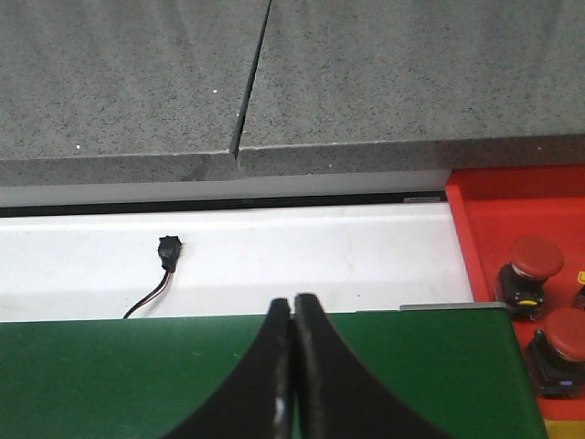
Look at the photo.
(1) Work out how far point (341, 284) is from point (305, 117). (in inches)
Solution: Roughly 6.9 inches.
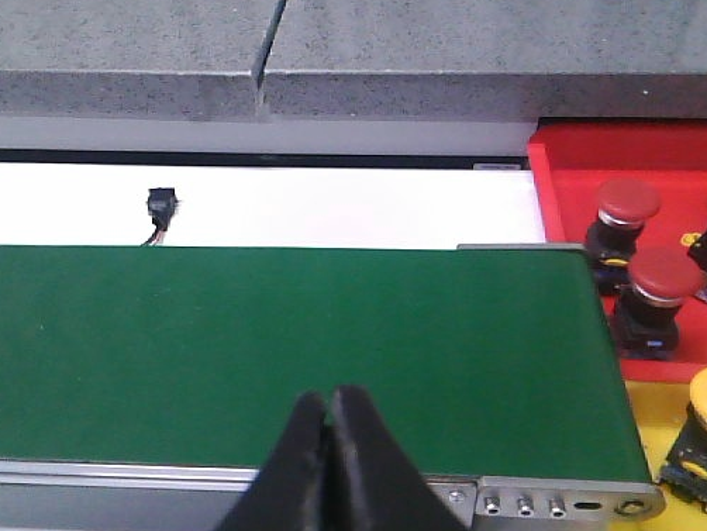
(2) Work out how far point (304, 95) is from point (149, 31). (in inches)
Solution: Roughly 6.2 inches.
